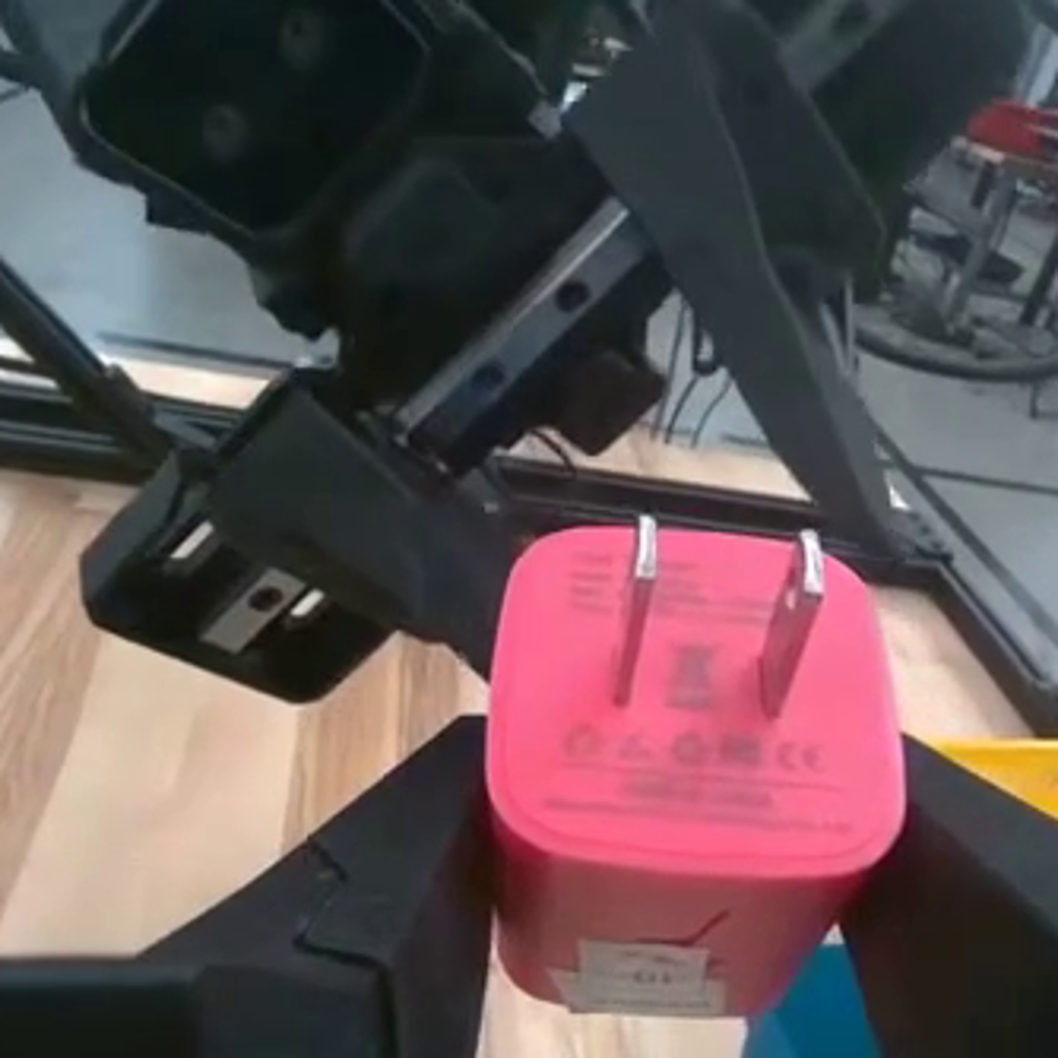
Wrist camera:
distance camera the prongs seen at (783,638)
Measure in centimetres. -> Its depth is about 8.6 cm.
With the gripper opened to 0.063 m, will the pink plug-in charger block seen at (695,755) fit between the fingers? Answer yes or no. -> Yes.
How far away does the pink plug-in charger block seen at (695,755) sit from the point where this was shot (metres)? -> 0.085 m from the camera.
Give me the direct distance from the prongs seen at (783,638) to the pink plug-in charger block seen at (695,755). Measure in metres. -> About 0.012 m, straight-line.
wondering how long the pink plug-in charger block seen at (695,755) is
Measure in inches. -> 1.9 in, roughly.
